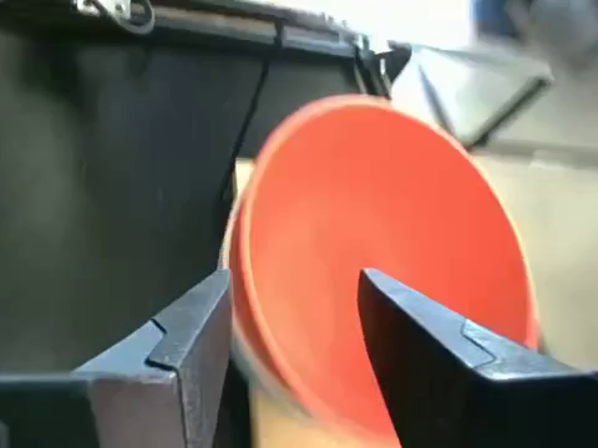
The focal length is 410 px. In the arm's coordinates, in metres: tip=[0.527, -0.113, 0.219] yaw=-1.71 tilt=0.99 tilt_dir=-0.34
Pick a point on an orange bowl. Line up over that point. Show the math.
Orange bowl: at (370, 197)
Spot straight below the gripper: (257, 348)
Offset right in the image ≈ 0.069 m
Offset up in the image ≈ 0.098 m
Image right, in the arm's axes = (cos(yaw), sin(yaw)) = (cos(-1.71), sin(-1.71)) = (-0.139, -0.990)
Image up, in the arm's axes = (-sin(yaw), cos(yaw)) = (0.990, -0.139)
Move = offset right × image right + offset up × image up = 0.069 × (-0.139, -0.990) + 0.098 × (0.990, -0.139) = (0.087, -0.082) m
New position = tip + move = (0.527, -0.113) + (0.087, -0.082) = (0.614, -0.195) m
Length of the move = √(0.087² + (-0.082)²) = 0.120 m
Lined up already (within 0.02 m)? 0.120 ≥ 0.02, so no
